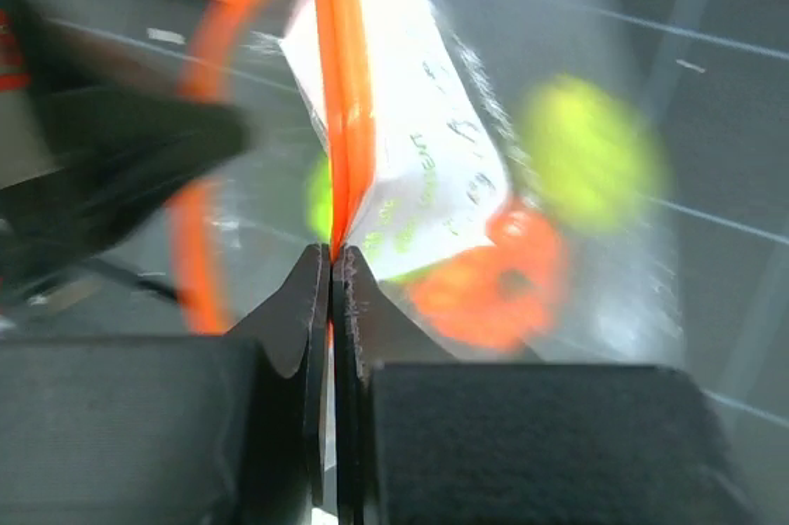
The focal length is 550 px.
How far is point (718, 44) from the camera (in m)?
0.347
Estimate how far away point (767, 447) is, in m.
0.348
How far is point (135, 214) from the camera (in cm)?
19.0
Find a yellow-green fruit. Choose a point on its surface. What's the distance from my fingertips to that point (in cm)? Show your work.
Where the fingertips would meet: at (331, 256), depth ≈ 14.9 cm
Yellow-green fruit: at (597, 166), depth ≈ 36.5 cm
Forward = object depth − fingertip depth = 36.5 − 14.9 = 21.6 cm
Right of the fingertips ≈ 17.3 cm
Down from the fingertips ≈ -3.4 cm
Distance = √(forward² + right² + down²) = √(21.6² + 17.3² + (-3.4)²) = 27.9 cm
